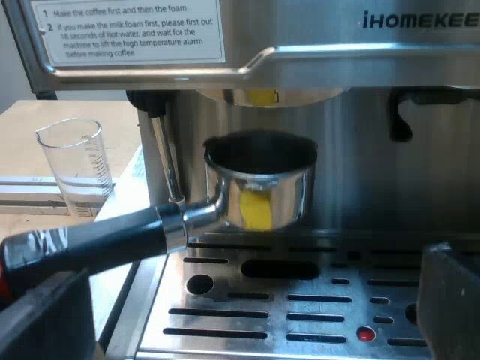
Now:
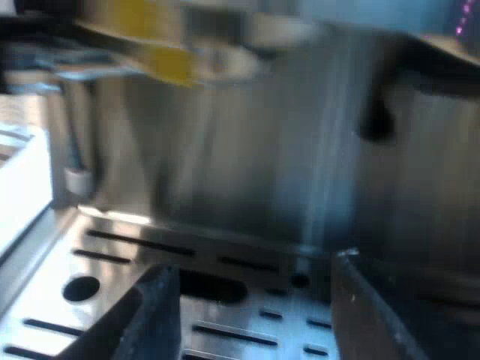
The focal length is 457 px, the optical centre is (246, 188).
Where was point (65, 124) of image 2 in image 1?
[168, 168]
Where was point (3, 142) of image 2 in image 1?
[97, 193]
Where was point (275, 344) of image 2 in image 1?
[350, 301]
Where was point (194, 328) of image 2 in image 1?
[289, 296]
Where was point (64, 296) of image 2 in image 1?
[191, 291]
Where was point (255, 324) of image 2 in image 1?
[331, 289]
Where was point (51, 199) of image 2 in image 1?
hidden
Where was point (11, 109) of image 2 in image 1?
[103, 163]
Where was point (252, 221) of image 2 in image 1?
[309, 218]
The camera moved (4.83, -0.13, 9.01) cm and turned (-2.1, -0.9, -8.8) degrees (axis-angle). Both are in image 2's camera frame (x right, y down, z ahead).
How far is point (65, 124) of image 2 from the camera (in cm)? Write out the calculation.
In image 1: (168, 168)
Lens distortion: small
With the camera's turn undone = (168, 168) rotated by (2.1, 0.9, 8.8) degrees = (180, 140)
Parallax in x = 180 - 65 = 115 px
Pixels from centre = 180 - 246 = -66 px
Depth = (focal length · move right - pixels from centre · move ahead) / parallax = (457 · 4.83 - (-66) · 9.01) / 115 = (2207.31 - (-594.66)) / 115 = 2801.97 / 115 = 24.4 cm
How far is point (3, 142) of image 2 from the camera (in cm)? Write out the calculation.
In image 1: (97, 193)
Lens distortion: small
With the camera's turn undone = (97, 193) rotated by (2.1, 0.9, 8.8) degrees = (107, 154)
Parallax in x = 107 - 3 = 104 px
Pixels from centre = 107 - 246 = -139 px
Depth = (focal length · move right - pixels from centre · move ahead) / parallax = (457 · 4.83 - (-139) · 9.01) / 104 = (2207.31 - (-1252.39)) / 104 = 3459.7 / 104 = 33.3 cm
